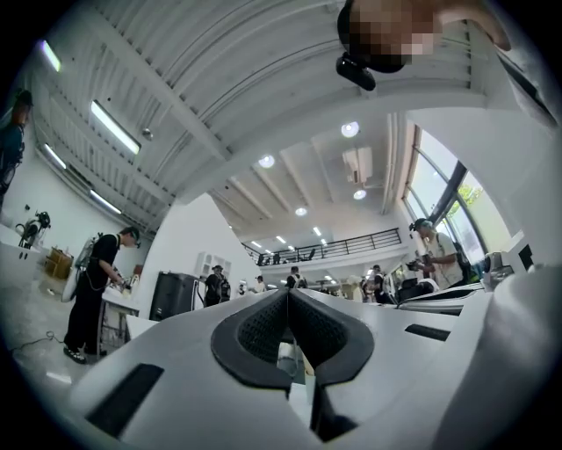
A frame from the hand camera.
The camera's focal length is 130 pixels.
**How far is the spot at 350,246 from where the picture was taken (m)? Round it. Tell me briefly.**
6.1 m, roughly.

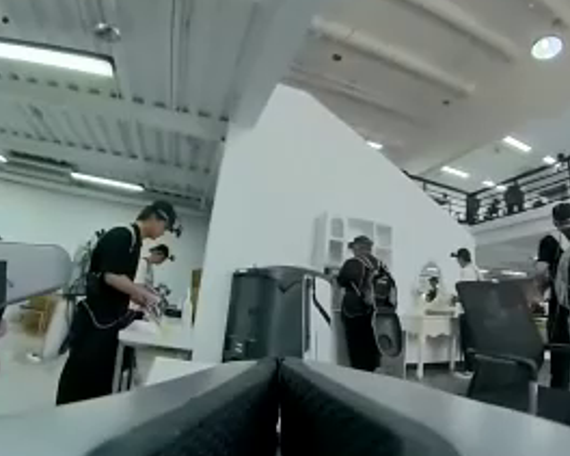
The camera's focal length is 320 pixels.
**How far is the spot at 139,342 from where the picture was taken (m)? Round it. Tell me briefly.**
1.9 m, roughly.

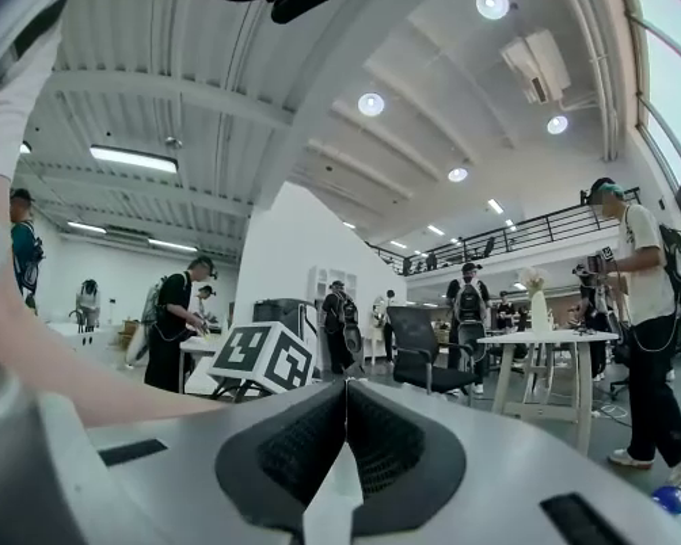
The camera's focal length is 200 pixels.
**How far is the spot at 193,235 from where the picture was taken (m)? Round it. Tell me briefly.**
4.0 m, roughly.

